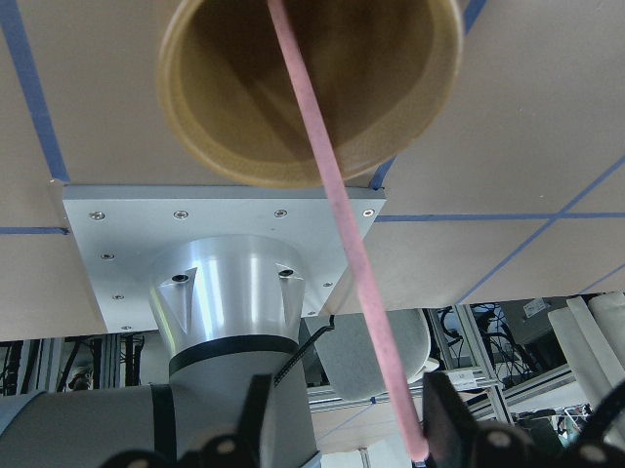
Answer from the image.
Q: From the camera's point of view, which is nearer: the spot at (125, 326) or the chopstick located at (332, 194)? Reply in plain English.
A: The chopstick located at (332, 194), by the look of it.
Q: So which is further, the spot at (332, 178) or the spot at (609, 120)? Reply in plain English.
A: The spot at (609, 120) lies farther out.
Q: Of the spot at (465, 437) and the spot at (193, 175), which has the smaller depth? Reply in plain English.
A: The spot at (465, 437) is closer to the camera.
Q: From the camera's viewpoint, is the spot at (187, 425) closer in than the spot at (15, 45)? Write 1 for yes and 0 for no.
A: 0
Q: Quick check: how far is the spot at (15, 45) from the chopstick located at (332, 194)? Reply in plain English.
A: About 19.5 centimetres.
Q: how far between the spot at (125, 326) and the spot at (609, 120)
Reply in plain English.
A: They're about 52.1 centimetres apart.
